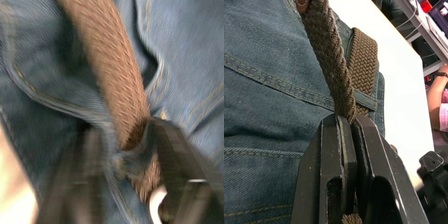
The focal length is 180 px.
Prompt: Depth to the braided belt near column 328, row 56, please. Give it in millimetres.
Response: About 78 mm from the camera.

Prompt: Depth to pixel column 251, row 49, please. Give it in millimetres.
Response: About 160 mm from the camera.

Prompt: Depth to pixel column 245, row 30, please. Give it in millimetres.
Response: About 164 mm from the camera.

